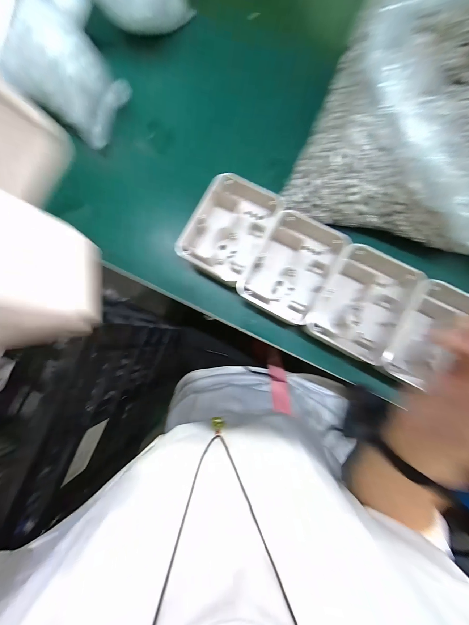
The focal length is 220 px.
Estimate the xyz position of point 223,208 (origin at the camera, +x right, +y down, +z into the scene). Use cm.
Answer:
(-1.7, -15.7, 33.2)

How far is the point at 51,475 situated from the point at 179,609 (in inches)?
10.31

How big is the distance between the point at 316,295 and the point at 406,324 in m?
0.109

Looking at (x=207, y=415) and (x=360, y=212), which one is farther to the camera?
(x=207, y=415)

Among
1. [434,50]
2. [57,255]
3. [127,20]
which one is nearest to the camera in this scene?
[57,255]

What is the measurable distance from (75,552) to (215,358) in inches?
13.55

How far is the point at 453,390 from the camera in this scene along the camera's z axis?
0.147 m

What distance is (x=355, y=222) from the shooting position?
11.71 inches

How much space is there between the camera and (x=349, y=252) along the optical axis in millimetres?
279

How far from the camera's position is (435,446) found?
0.168 metres

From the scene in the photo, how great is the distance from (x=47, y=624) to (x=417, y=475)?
10.55 inches

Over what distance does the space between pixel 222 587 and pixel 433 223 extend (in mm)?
381

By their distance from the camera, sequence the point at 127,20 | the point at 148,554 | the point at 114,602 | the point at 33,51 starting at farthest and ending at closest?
1. the point at 127,20
2. the point at 33,51
3. the point at 148,554
4. the point at 114,602

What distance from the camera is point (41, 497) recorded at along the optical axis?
0.284 metres

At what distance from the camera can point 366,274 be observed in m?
0.280

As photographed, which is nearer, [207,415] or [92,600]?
[92,600]

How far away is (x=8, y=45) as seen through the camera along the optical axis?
0.940 feet

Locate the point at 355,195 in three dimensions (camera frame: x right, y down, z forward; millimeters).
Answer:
(145, -141, 266)

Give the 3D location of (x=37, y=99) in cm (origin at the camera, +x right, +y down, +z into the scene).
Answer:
(-27.7, -29.9, 31.0)

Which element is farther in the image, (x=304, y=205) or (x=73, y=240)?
(x=304, y=205)

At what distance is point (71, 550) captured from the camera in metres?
0.160

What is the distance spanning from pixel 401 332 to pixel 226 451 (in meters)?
0.248

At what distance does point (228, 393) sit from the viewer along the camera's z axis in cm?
39.7
